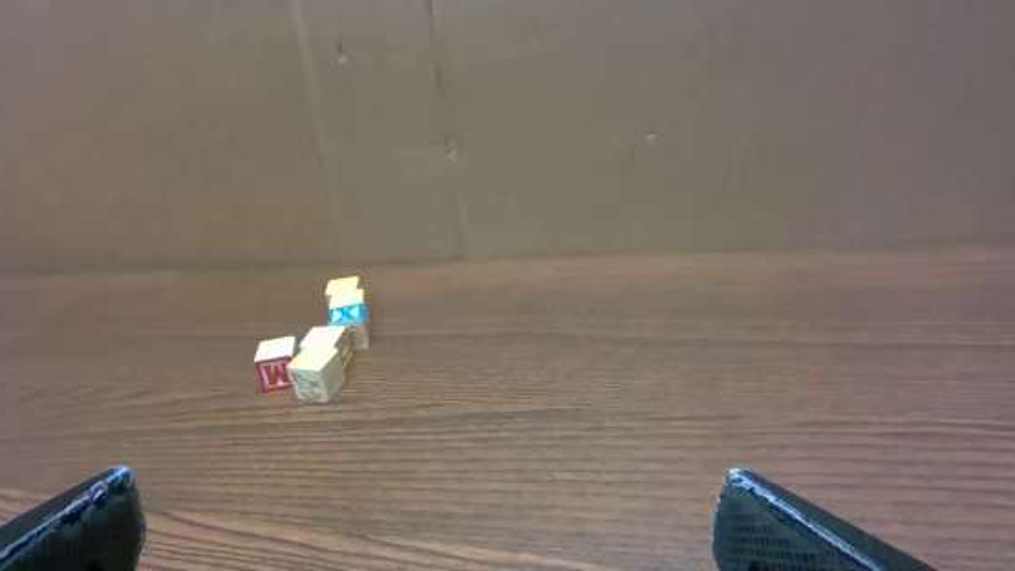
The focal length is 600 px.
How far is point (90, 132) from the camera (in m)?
0.733
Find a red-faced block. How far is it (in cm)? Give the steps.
Pixel: (277, 350)
Edge pixels: (275, 339), (275, 390)
Apparent span = 390 - 339 = 51 px
Real span ≈ 4.1 cm
Depth = focal length * real span / apparent span = 600 * 4.1 / 51 = 48.2 cm
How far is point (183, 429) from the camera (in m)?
0.447
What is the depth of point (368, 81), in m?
0.596
